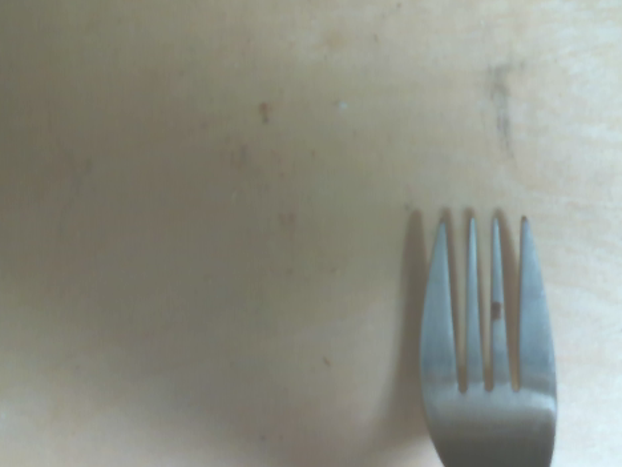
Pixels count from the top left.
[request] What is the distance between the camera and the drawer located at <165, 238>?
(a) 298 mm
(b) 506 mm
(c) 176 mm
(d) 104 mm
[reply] (c)
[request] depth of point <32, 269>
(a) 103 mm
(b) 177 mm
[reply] (b)
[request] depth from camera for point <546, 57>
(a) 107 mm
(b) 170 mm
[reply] (b)
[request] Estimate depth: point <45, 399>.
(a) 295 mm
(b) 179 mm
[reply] (b)
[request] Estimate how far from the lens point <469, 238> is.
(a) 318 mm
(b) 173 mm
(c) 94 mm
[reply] (b)
